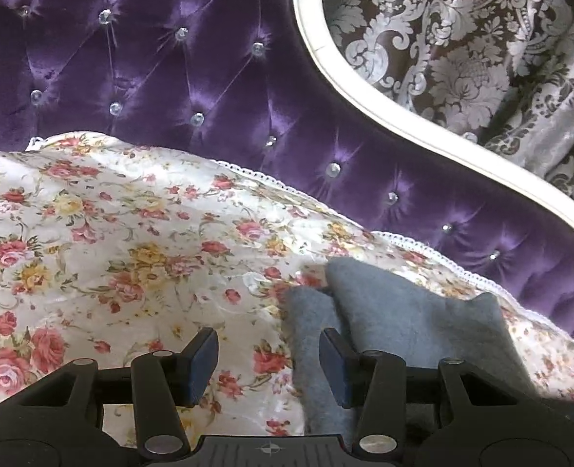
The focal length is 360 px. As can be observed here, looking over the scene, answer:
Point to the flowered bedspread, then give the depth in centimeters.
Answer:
(78, 241), 22.2 centimeters

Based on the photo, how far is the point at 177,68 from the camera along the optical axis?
386mm

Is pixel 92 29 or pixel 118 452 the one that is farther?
pixel 92 29

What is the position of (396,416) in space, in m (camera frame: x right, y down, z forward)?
(0.024, 0.038, 0.067)

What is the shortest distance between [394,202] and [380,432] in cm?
43.7

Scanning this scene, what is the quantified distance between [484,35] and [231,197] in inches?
16.59

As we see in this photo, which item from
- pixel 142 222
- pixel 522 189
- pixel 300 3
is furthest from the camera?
pixel 522 189

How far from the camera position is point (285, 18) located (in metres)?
0.400

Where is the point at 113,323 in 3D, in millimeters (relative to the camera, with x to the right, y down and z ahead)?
(-97, 50, 183)

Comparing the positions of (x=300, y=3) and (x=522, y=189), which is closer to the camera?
(x=300, y=3)

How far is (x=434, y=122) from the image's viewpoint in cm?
48.9

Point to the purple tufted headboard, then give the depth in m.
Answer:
[186, 74], 0.393 m

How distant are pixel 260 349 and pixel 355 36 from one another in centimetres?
42.1

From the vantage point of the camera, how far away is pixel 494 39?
0.391 meters

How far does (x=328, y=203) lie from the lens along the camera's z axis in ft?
1.556

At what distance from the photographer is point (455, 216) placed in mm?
466

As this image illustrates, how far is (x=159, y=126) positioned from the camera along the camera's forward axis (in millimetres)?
411

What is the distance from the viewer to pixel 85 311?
18.0 cm

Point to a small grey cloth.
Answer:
[400,314]

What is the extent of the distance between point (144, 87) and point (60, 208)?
0.213 meters
